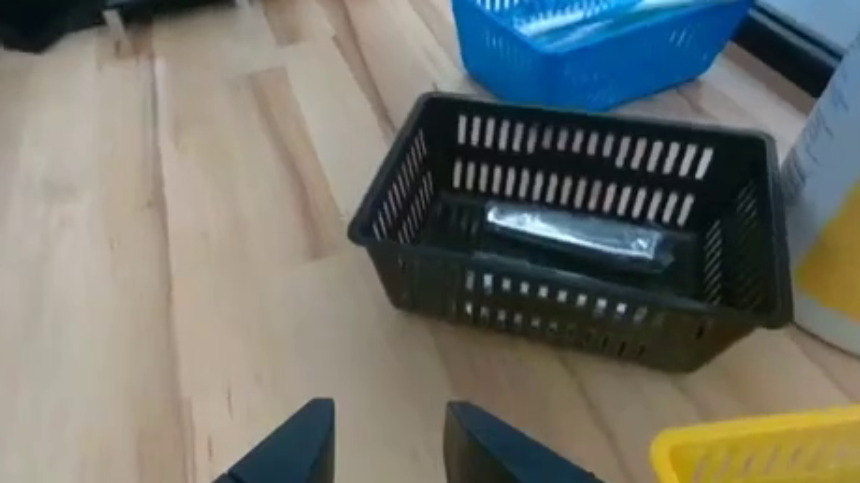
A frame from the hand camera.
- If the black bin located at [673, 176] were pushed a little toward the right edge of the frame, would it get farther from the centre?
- Yes.
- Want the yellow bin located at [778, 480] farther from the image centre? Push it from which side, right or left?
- Left.
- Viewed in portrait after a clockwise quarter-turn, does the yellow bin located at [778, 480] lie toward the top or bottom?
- Bottom.
